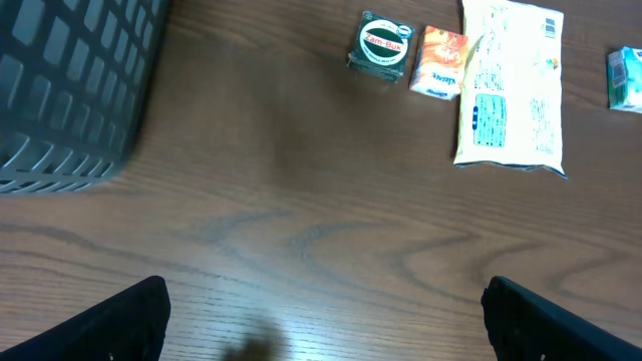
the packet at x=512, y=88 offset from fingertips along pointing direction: 0.302 meters.
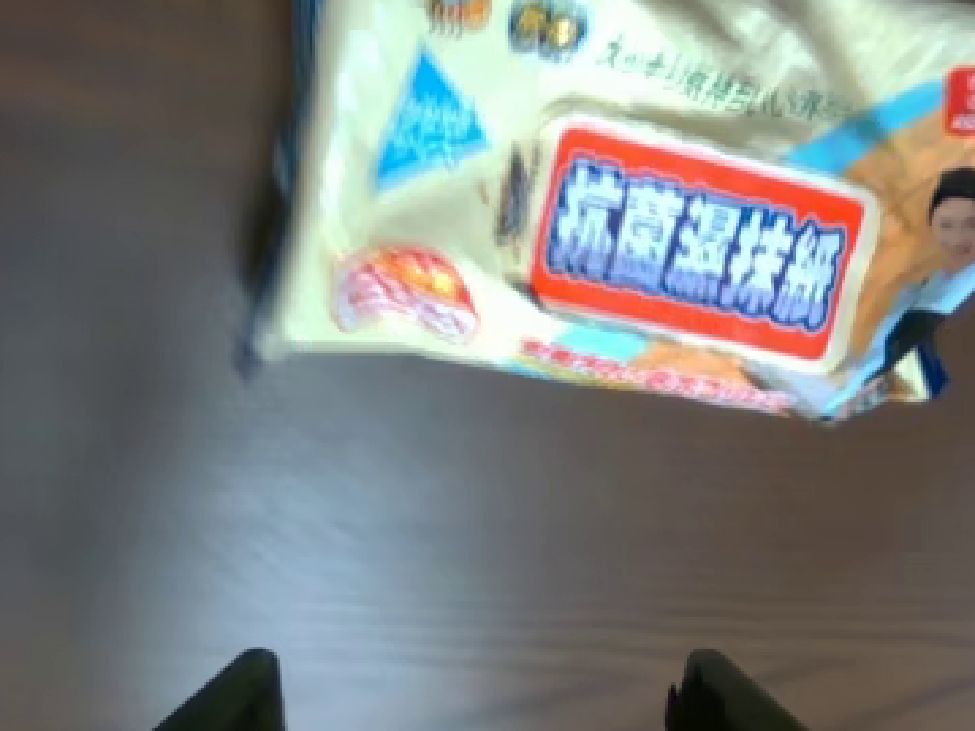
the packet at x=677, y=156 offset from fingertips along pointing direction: 0.141 meters.
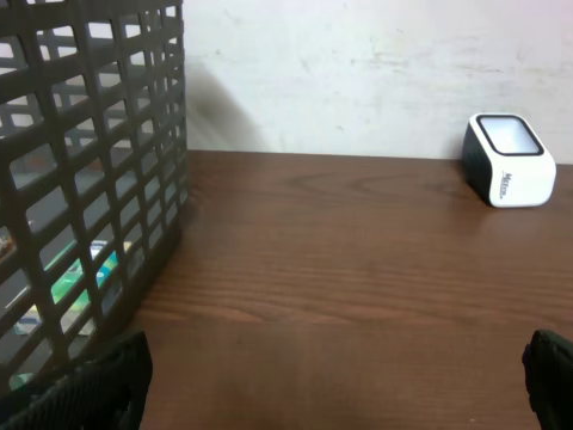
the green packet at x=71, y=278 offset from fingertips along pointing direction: 0.105 meters.
